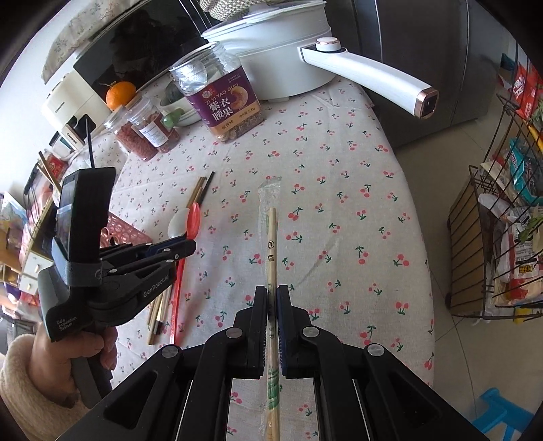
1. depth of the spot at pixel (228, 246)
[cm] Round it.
About 24 centimeters from the camera.
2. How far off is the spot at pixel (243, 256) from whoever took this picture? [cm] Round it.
23 centimeters or so.
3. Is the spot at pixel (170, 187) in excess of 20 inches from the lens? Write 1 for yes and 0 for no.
0
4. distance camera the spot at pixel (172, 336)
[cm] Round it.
The camera is 21 centimeters from the spot at pixel (172, 336).
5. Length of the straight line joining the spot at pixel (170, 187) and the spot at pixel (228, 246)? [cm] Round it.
Roughly 18 centimeters.
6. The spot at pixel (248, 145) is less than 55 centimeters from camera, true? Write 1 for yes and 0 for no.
1
